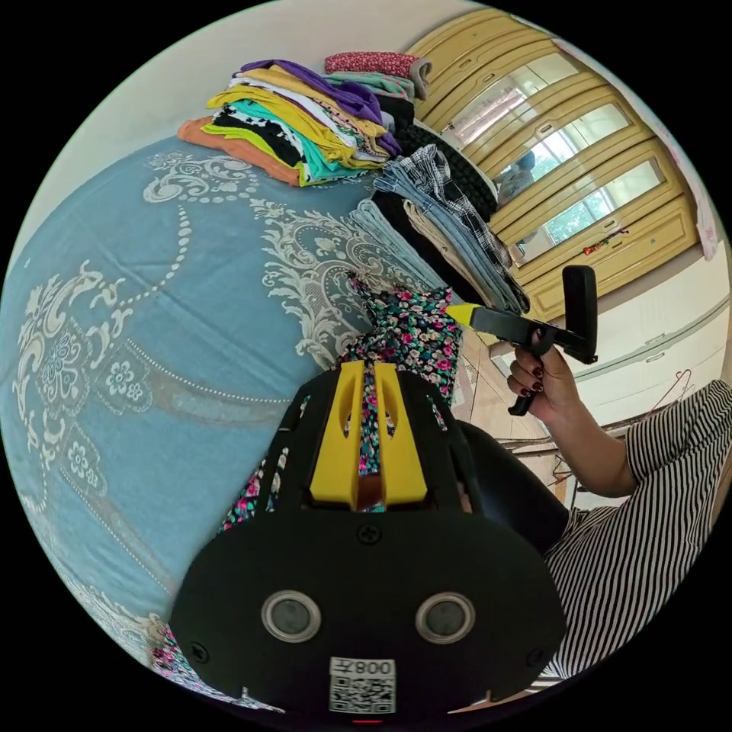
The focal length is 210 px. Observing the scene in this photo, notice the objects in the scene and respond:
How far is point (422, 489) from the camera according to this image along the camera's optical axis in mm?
63

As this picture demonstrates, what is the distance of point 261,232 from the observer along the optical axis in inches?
10.48

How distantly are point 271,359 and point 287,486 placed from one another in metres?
0.195

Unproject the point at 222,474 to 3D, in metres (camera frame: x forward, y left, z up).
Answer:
(0.169, 0.147, -0.101)

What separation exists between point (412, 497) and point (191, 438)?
218mm

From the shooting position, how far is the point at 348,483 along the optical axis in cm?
6.5

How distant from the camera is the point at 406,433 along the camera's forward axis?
0.081 metres

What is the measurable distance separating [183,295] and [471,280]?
483 mm

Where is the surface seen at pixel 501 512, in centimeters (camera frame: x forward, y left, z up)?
(27.0, -21.5, -22.9)

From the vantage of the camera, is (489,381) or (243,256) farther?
(489,381)

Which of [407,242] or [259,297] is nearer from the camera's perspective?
[259,297]

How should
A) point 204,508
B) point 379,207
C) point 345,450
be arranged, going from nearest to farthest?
point 345,450 → point 204,508 → point 379,207

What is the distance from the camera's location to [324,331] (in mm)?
275

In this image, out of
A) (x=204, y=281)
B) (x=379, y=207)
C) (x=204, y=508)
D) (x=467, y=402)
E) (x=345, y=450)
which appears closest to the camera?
(x=345, y=450)

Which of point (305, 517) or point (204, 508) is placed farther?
point (204, 508)

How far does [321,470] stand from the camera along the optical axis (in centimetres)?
6.9

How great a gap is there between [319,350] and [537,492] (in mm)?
433

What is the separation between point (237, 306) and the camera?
0.733 ft

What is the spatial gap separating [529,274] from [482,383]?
853 millimetres

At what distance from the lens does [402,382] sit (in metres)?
0.107

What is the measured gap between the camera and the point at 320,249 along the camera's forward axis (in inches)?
12.31

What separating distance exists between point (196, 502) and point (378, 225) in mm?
501

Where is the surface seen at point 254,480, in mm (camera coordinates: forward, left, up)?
(177, 114, -106)
